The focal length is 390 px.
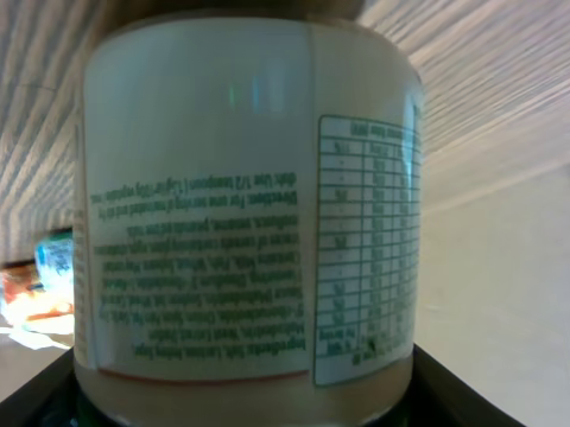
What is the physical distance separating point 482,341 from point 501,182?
0.225 metres

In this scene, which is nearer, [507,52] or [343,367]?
[343,367]

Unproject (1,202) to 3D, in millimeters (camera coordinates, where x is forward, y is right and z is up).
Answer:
(128, -100, 4)

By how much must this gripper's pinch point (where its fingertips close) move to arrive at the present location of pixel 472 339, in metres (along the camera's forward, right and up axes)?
(0.406, 0.241, -0.124)

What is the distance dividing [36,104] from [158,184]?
0.200 feet

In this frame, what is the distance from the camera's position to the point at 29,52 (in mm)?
74

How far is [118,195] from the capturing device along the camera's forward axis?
5.4 centimetres

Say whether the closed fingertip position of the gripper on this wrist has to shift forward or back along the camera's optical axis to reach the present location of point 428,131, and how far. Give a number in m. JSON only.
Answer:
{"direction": "forward", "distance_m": 0.093}

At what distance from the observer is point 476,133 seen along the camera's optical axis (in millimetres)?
210

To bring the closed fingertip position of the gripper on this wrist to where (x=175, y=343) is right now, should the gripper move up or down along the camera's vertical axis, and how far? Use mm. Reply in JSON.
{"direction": "up", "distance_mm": 16}

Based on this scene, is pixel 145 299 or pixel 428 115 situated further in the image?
pixel 428 115

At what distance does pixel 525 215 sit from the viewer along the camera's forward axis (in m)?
0.453

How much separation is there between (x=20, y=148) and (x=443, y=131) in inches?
7.01

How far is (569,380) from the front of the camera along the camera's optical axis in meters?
0.429

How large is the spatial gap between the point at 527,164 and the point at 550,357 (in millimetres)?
246

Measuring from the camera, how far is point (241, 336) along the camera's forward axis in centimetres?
5.2

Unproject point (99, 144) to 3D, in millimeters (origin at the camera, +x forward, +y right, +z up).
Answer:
(56, -28, 11)

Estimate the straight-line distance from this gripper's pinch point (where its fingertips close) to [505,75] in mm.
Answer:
140

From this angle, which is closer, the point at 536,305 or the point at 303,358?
the point at 303,358

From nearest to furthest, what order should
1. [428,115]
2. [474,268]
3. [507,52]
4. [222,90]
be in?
[222,90] < [507,52] < [428,115] < [474,268]

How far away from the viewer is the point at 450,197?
0.377m

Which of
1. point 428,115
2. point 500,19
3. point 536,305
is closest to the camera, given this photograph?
point 500,19

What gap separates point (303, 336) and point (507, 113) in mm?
187

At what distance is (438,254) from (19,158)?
1.678 ft

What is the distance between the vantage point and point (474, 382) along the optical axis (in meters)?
0.499

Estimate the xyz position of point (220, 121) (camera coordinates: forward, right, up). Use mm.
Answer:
(50, -9, 12)

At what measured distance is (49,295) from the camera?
196 millimetres
